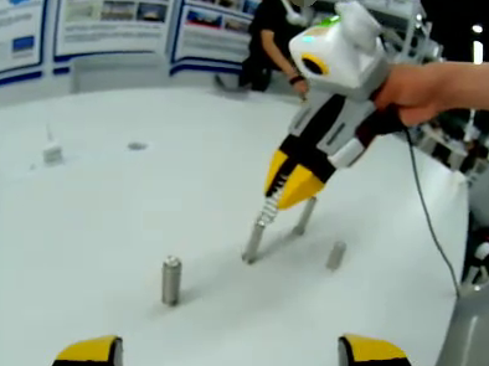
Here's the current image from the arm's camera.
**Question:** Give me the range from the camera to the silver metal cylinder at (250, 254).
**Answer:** The silver metal cylinder at (250, 254) sits about 289 millimetres away.

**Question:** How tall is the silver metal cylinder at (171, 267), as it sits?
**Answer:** I'd say 56 millimetres.

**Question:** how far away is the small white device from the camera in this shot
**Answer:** I'd say 361 millimetres.

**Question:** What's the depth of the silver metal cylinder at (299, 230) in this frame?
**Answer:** 356 millimetres.

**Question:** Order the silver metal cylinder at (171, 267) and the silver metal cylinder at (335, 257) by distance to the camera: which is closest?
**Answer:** the silver metal cylinder at (171, 267)

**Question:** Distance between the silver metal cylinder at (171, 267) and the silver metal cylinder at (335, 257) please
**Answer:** Straight line: 216 millimetres.

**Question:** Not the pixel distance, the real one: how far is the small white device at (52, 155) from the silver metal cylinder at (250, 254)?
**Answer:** It's about 353 millimetres.

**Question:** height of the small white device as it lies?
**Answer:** It's 40 millimetres tall.

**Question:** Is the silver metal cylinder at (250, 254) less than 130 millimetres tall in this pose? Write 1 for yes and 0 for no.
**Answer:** 1

